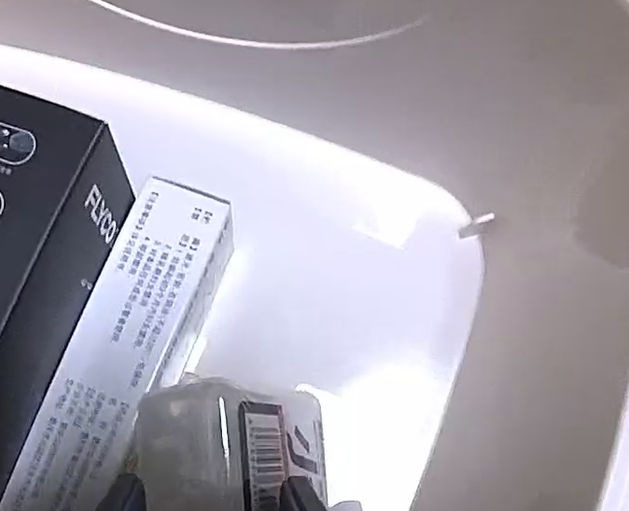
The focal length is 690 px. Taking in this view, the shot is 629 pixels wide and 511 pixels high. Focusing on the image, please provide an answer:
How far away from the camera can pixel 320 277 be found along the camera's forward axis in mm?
235

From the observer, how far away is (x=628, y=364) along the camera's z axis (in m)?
0.13

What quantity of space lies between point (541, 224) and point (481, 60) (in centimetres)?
5.0

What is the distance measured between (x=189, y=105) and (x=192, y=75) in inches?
0.51

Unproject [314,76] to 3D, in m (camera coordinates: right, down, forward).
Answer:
(0.001, -0.059, 0.227)

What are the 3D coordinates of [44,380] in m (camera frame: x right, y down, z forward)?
(-0.071, 0.033, 0.173)

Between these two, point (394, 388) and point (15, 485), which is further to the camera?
point (394, 388)

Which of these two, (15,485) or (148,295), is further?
(148,295)

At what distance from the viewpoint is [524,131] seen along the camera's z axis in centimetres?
19.6

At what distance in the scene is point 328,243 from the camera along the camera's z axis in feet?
0.78

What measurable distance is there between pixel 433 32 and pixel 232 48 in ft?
0.23

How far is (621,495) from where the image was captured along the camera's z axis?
120mm

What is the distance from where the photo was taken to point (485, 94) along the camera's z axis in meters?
0.20

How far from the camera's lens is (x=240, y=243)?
0.23 metres

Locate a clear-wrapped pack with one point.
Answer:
(202,471)

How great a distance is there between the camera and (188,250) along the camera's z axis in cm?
20.3

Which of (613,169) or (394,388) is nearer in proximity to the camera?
(613,169)

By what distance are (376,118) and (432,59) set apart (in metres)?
0.04

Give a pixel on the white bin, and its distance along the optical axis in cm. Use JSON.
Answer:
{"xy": [585, 33], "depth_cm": 15.9}
